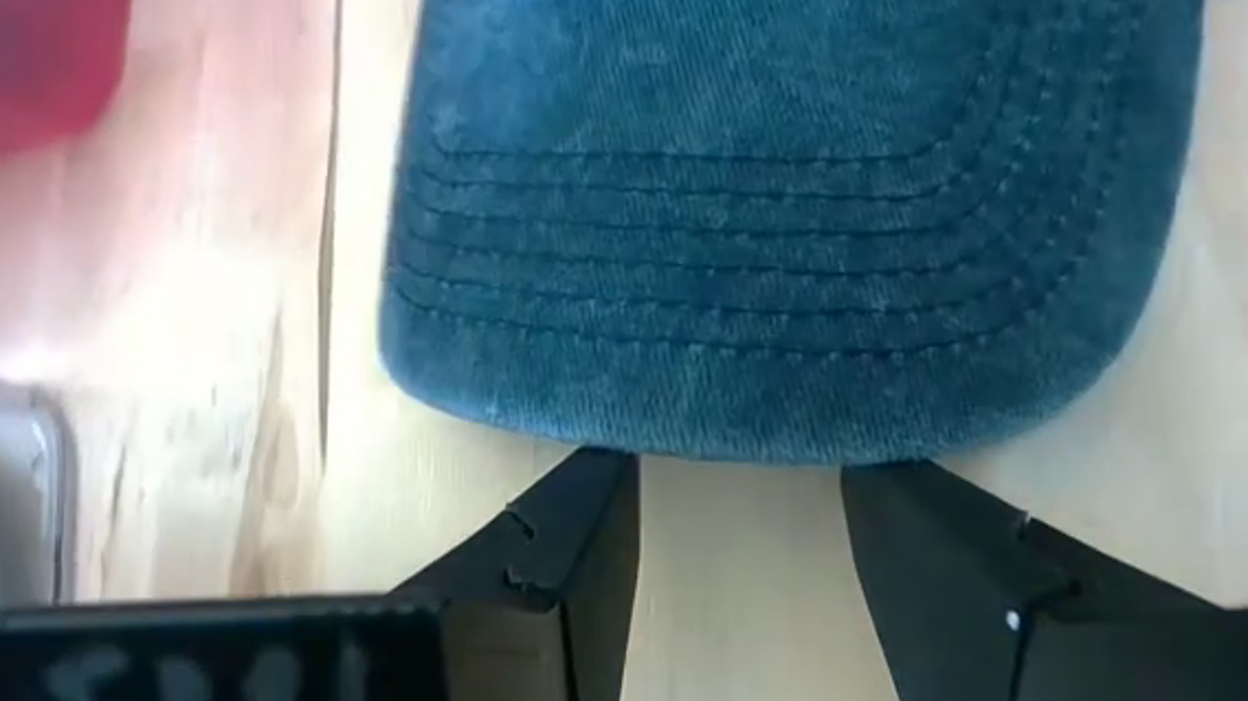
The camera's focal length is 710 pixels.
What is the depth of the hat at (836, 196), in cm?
11.9
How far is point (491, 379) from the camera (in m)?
0.11
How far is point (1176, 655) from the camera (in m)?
0.04
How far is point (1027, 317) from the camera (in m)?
0.10
